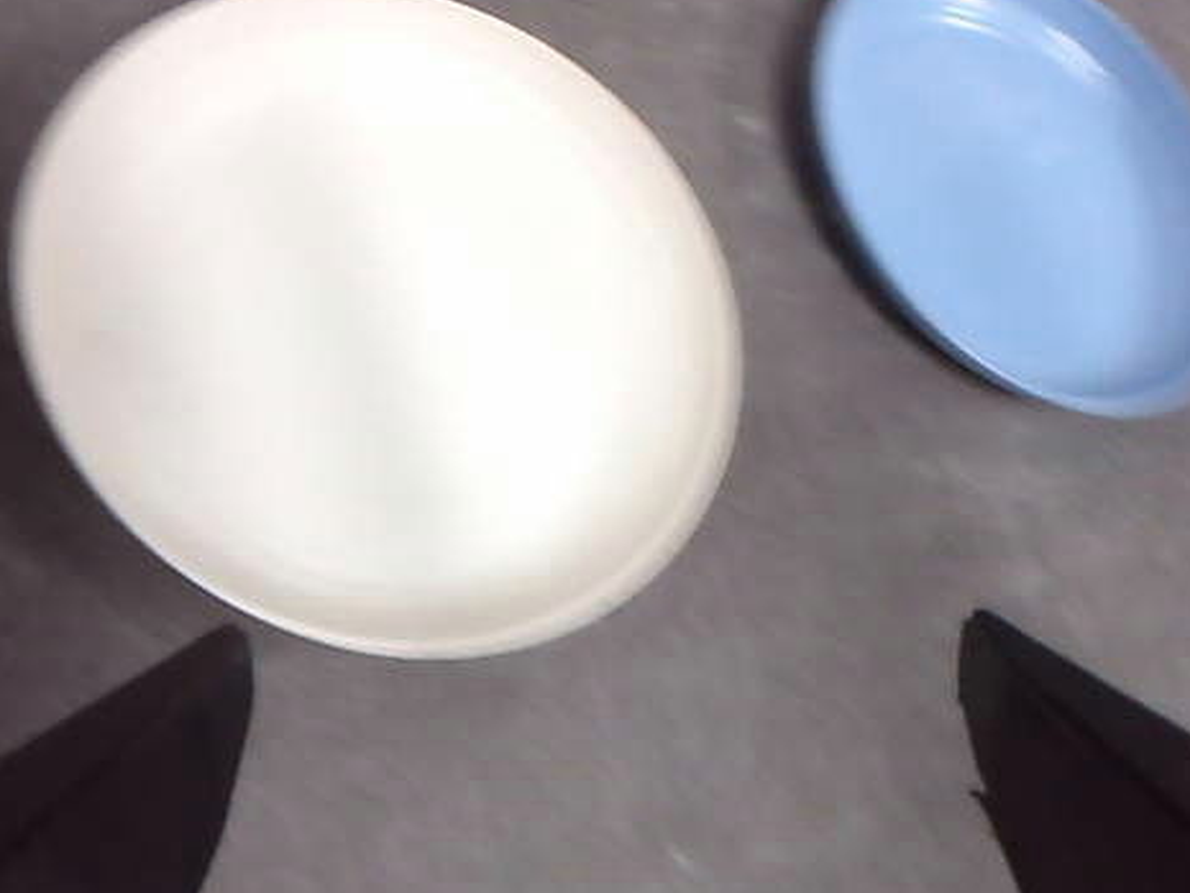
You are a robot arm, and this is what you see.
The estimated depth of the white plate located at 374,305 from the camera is 34.6 centimeters.
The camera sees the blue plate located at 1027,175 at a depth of 48.4 centimeters.
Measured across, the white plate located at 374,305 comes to 20.7 centimeters.
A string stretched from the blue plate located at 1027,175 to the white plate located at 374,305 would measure 28.6 centimeters.
